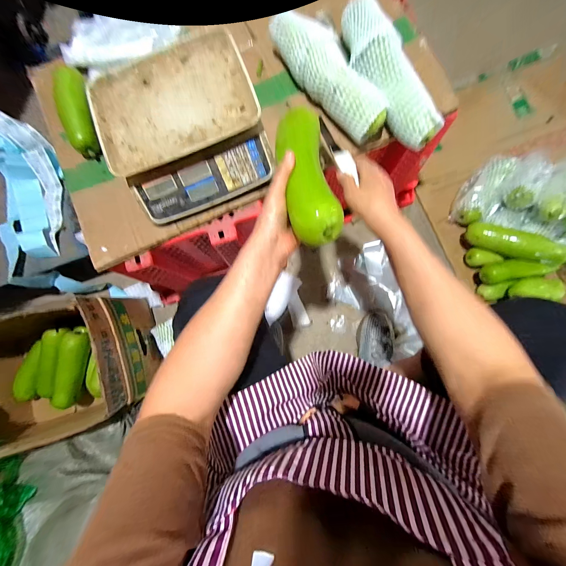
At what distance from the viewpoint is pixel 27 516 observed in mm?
549

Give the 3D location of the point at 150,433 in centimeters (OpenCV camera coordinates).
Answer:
(-13.4, 15.2, 25.9)

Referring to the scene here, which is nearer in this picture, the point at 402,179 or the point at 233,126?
the point at 233,126

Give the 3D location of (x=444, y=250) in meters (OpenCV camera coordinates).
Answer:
(0.482, -0.097, 0.767)

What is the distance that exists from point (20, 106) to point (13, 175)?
274mm

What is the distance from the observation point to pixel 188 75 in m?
0.458

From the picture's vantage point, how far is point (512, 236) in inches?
25.38

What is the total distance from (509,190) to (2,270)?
1362mm

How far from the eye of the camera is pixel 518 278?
2.145ft

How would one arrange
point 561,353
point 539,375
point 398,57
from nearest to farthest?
point 539,375, point 561,353, point 398,57

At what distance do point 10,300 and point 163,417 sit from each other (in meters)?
0.979

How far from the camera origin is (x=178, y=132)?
0.446 meters

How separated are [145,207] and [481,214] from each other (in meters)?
0.830

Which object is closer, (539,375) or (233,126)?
(539,375)

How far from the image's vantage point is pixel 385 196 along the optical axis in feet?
1.249

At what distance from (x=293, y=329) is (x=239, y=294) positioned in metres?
0.465

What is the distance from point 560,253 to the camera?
0.633 metres

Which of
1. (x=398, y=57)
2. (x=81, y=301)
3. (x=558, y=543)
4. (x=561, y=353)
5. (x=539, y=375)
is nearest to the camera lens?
(x=558, y=543)

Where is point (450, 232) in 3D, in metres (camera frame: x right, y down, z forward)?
(0.506, -0.151, 0.775)

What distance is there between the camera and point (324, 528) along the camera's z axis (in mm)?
222

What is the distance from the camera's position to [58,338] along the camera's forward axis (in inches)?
26.67

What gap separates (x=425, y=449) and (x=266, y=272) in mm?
359

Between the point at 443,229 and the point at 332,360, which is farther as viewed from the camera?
the point at 443,229
